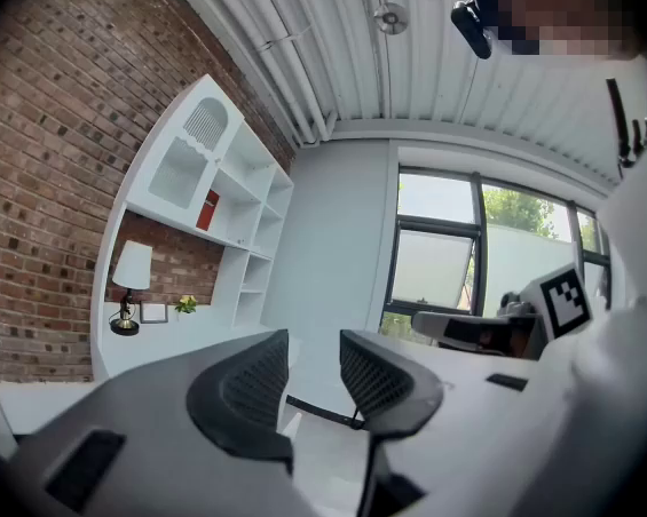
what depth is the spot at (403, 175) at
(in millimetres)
about 1847 millimetres

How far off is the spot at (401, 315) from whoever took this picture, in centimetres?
about 162.9 centimetres

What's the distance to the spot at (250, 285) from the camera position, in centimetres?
about 128.9 centimetres

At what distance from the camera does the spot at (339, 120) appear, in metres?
about 1.683 metres

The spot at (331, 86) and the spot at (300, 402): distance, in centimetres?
about 305.6 centimetres

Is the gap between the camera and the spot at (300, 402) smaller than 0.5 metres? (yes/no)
no

